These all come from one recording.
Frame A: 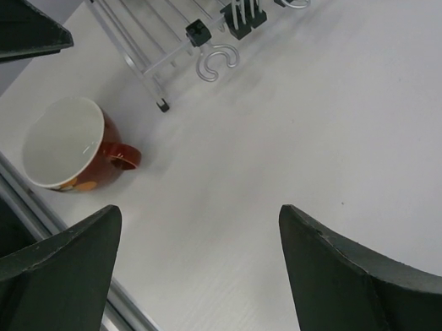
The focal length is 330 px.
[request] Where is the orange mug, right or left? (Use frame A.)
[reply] left
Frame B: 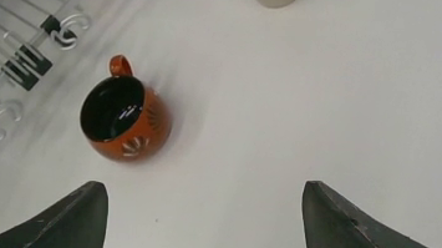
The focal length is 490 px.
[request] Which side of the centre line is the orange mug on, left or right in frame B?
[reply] left
